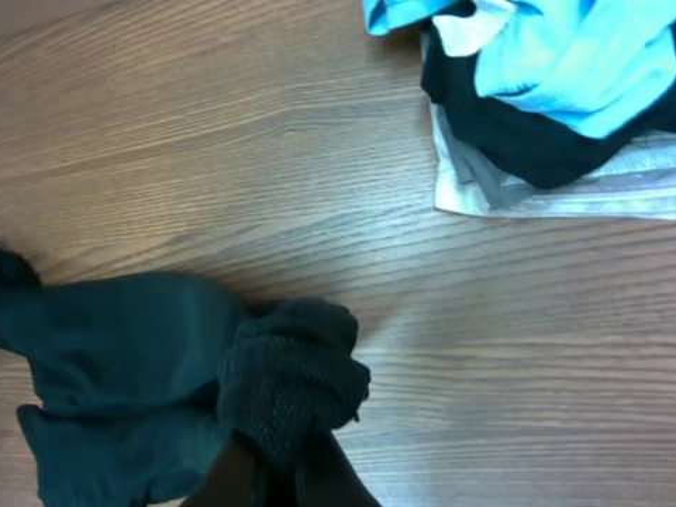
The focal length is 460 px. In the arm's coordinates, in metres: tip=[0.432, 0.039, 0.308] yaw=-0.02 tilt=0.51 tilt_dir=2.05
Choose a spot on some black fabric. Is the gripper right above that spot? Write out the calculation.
Black fabric: at (530, 145)
Where the gripper would land: (374, 297)
Gap right in the picture ≈ 0.096 m
Gap up in the picture ≈ 0.101 m
Picture right, in the arm's axes = (cos(yaw), sin(yaw)) = (cos(-0.02), sin(-0.02)) = (1.000, -0.020)
Picture up, in the arm's axes = (-sin(yaw), cos(yaw)) = (0.020, 1.000)
Move = gap right · picture right + gap up · picture up = 0.096 · (1.000, -0.020) + 0.101 · (0.020, 1.000) = (0.098, 0.099) m
Goal = tip + move = (0.432, 0.039) + (0.098, 0.099) = (0.530, 0.138) m
Distance to move = √(0.098² + 0.099²) = 0.139 m
Lined up (within 0.02 m)? 0.139 ≥ 0.02, so no
